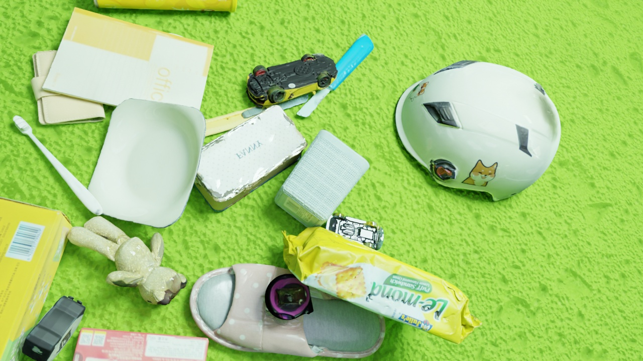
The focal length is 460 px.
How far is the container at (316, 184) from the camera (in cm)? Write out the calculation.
Edges: (347, 145), (293, 218)
Real size parallel to the image plane: about 13.3 cm
Size in the image = sqrt((347 - 293)^2 + (218 - 145)^2) = 91 px
Depth = focal length * real size / size in the image = 460 * 13.3 / 91 = 67.2 cm
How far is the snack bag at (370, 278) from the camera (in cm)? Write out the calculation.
Edges: (283, 243), (480, 323)
Real size parallel to the image plane: about 27.9 cm
Size in the image = sqrt((480 - 283)^2 + (323 - 243)^2) = 213 px
Depth = focal length * real size / size in the image = 460 * 27.9 / 213 = 60.3 cm
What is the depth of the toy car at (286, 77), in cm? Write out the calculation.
Edges: (246, 92), (335, 63)
Real size parallel to the image plane: about 15.0 cm
Size in the image = sqrt((335 - 246)^2 + (92 - 63)^2) = 94 px
Depth = focal length * real size / size in the image = 460 * 15.0 / 94 = 73.4 cm
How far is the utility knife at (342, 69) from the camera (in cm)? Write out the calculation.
Edges: (370, 38), (298, 116)
Real size parallel to the image plane: about 18.0 cm
Size in the image = sqrt((370 - 298)^2 + (116 - 38)^2) = 106 px
Depth = focal length * real size / size in the image = 460 * 18.0 / 106 = 78.1 cm
